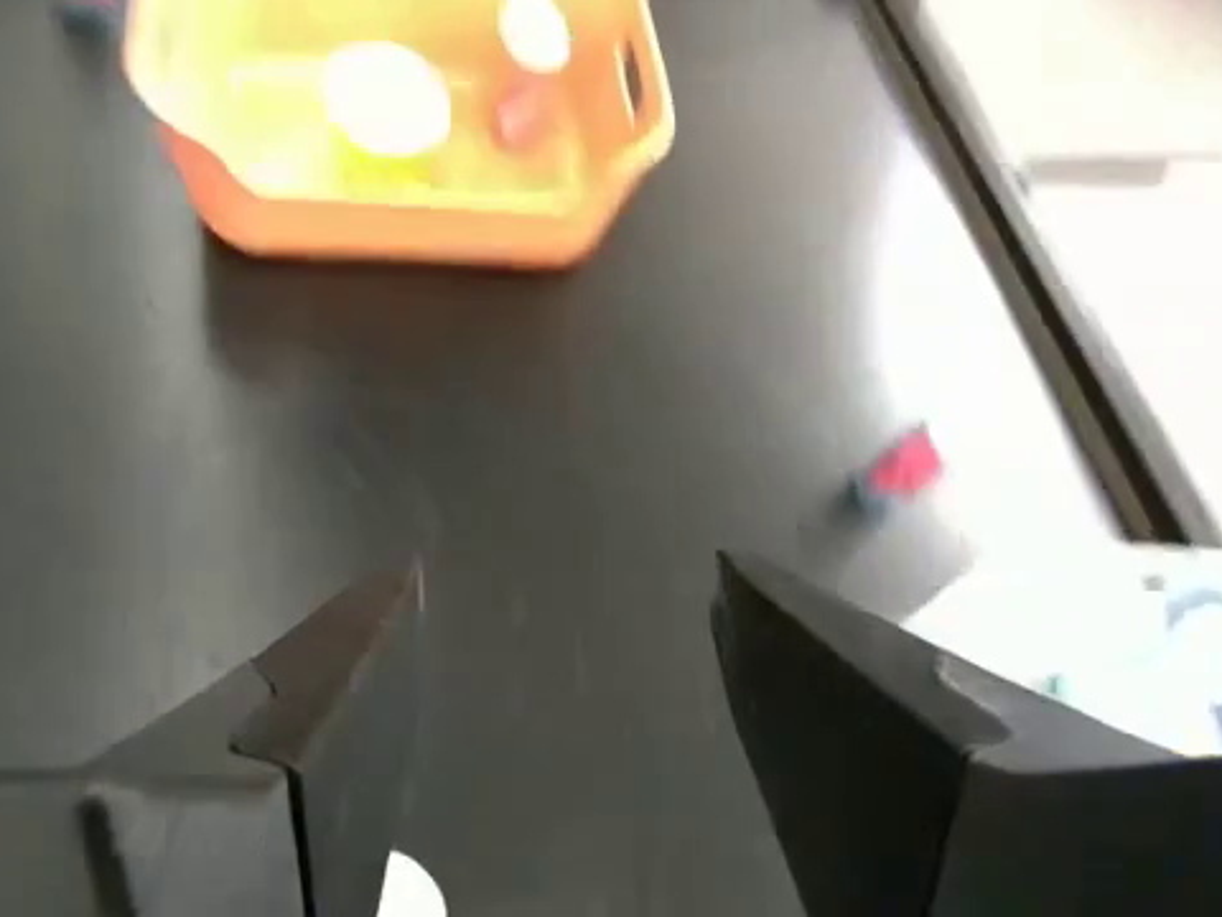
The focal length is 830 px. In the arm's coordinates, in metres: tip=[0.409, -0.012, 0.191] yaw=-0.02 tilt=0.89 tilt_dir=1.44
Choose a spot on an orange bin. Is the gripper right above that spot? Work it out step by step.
Orange bin: at (502, 207)
Going straight down, the gripper lands at: (460, 790)
Offset right in the image: about 0.004 m
Offset up in the image: about 0.211 m
Image right, in the arm's axes = (cos(yaw), sin(yaw)) = (cos(-0.02), sin(-0.02)) = (1.000, -0.020)
Image up, in the arm's axes = (-sin(yaw), cos(yaw)) = (0.020, 1.000)
Move = offset right * image right + offset up * image up = 0.004 * (1.000, -0.020) + 0.211 * (0.020, 1.000) = (0.008, 0.211) m
Goal = tip + move = (0.409, -0.012) + (0.008, 0.211) = (0.417, 0.199) m
Length of the move = sqrt(0.008^2 + 0.211^2) = 0.211 m
Lined up (within 0.02 m)? 0.211 >= 0.02, so no
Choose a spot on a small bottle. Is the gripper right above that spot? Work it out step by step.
Small bottle: at (538, 39)
Going straight down, the gripper lands at: (460, 790)
Offset right in the image: about 0.016 m
Offset up in the image: about 0.293 m
Image right, in the arm's axes = (cos(yaw), sin(yaw)) = (cos(-0.02), sin(-0.02)) = (1.000, -0.020)
Image up, in the arm's axes = (-sin(yaw), cos(yaw)) = (0.020, 1.000)
Move = offset right * image right + offset up * image up = 0.016 * (1.000, -0.020) + 0.293 * (0.020, 1.000) = (0.022, 0.293) m
Goal = tip + move = (0.409, -0.012) + (0.022, 0.293) = (0.431, 0.281) m
Length of the move = sqrt(0.022^2 + 0.293^2) = 0.294 m
Lined up (within 0.02 m)? 0.294 >= 0.02, so no
